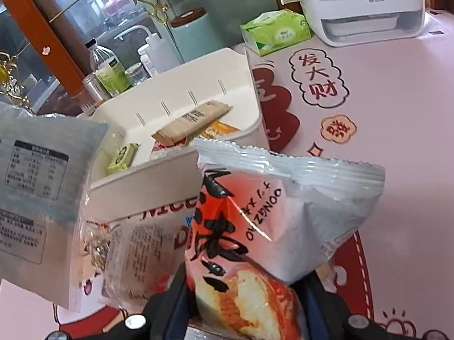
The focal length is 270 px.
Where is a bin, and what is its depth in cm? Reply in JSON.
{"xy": [138, 195], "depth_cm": 33.8}
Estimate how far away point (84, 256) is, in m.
0.369
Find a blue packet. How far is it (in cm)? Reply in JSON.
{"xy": [13, 195], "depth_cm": 12.1}
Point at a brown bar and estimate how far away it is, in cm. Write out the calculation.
Location: (191, 121)
Endpoints: (159, 142), (225, 103)
Apparent size = sqrt((225 - 159)**2 + (142 - 103)**2) = 77 px
Physical size ~ 12.6 cm
Distance = focal length * physical size / apparent size = 270 * 12.6 / 77 = 44.2 cm
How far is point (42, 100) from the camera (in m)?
1.345
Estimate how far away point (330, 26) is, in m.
0.433
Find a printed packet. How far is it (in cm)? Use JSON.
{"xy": [142, 248], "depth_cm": 27.9}
